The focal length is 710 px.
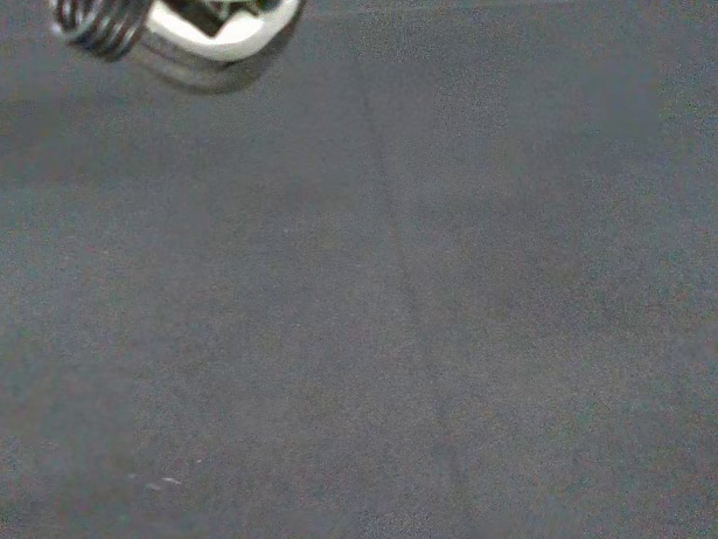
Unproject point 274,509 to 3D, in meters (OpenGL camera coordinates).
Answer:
(-0.028, -0.079, -0.238)

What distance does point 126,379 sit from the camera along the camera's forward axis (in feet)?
0.911

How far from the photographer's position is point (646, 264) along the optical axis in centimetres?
32.3

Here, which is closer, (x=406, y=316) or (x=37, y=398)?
(x=37, y=398)

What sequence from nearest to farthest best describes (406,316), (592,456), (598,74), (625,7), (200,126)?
(592,456)
(406,316)
(200,126)
(598,74)
(625,7)

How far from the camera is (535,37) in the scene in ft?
1.604

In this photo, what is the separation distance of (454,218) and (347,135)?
0.300ft

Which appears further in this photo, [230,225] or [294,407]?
[230,225]

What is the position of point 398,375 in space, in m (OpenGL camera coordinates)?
(0.015, -0.042, -0.278)

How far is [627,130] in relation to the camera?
40.4 cm

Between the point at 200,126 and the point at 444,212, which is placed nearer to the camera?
the point at 444,212

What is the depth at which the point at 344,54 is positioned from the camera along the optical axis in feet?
1.553

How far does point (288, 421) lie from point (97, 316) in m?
0.100

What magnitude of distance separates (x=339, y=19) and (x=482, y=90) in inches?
5.35

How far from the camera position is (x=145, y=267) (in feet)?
1.063

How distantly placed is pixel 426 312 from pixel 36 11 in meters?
0.381

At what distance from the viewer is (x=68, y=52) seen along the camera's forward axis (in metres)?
0.477

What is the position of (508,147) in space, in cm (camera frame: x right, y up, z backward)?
(8.2, 6.7, -39.2)

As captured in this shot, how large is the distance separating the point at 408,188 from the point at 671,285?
13.2 cm

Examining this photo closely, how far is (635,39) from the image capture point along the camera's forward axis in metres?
0.487

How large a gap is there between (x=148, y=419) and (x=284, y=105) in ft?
0.739

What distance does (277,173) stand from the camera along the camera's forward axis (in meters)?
0.376

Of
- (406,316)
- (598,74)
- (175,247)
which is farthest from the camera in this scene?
(598,74)
